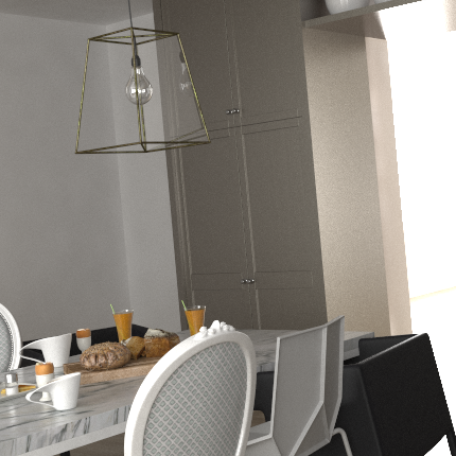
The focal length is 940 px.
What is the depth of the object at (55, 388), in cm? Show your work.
Edge pixels: (25, 397), (79, 387)
Physical span ≈ 13.9 cm
Span in pixels = sqrt((79 - 25)^2 + (397 - 387)^2) = 55 px
Distance = focal length * physical span / span in pixels = 940 * 13.9 / 55 = 237.6 cm
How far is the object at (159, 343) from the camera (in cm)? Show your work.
Edge pixels: (143, 341), (179, 341)
Physical span ≈ 11.3 cm
Span in pixels = 179 - 143 = 36 px
Distance = focal length * physical span / span in pixels = 940 * 11.3 / 36 = 295.1 cm
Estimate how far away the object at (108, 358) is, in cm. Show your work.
Edge pixels: (80, 358), (131, 353)
Physical span ≈ 15.2 cm
Span in pixels = sqrt((131 - 80)^2 + (358 - 353)^2) = 51 px
Distance = focal length * physical span / span in pixels = 940 * 15.2 / 51 = 280.2 cm
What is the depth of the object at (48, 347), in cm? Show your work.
Edge pixels: (20, 353), (71, 342)
Physical span ≈ 17.1 cm
Span in pixels = sqrt((71 - 20)^2 + (353 - 342)^2) = 52 px
Distance = focal length * physical span / span in pixels = 940 * 17.1 / 52 = 309.1 cm
